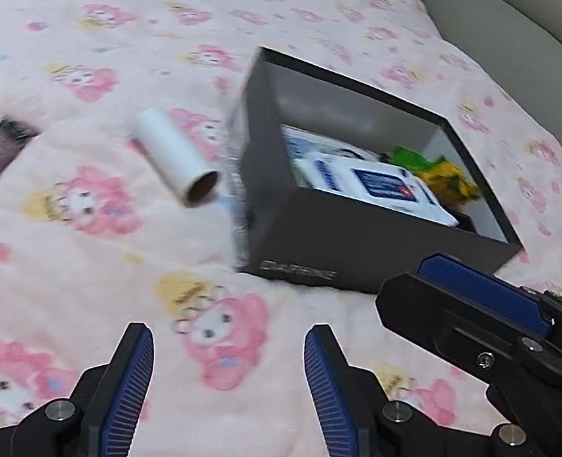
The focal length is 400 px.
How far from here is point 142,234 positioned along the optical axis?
0.320 meters

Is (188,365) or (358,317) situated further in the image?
(358,317)

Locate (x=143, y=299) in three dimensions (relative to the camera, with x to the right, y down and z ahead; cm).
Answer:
(-10.1, 5.3, 28.1)

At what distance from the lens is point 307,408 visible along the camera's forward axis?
28.1 centimetres

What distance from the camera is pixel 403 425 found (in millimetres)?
73

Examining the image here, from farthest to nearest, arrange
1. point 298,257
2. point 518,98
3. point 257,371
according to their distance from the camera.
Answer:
point 518,98, point 298,257, point 257,371

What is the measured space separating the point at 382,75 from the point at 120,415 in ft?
2.817

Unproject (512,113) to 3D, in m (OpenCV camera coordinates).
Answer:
(0.552, -0.265, 0.807)

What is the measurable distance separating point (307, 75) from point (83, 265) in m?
0.339

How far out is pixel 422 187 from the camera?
45.7 centimetres

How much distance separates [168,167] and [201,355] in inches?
6.84

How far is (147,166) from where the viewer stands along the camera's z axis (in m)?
0.372

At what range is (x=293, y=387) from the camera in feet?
0.948

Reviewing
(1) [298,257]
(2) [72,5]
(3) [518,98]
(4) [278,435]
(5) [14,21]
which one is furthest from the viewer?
(3) [518,98]

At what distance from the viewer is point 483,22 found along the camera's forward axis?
1102 millimetres

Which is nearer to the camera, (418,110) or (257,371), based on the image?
(257,371)

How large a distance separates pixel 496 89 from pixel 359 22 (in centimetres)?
40.5

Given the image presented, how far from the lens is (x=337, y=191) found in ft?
1.200

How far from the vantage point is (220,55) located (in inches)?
22.96

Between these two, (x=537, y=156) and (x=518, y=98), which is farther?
(x=518, y=98)

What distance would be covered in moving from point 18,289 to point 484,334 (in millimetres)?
280

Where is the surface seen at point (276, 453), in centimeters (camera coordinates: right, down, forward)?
(0.1, 15.5, 24.9)

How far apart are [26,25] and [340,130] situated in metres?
0.481
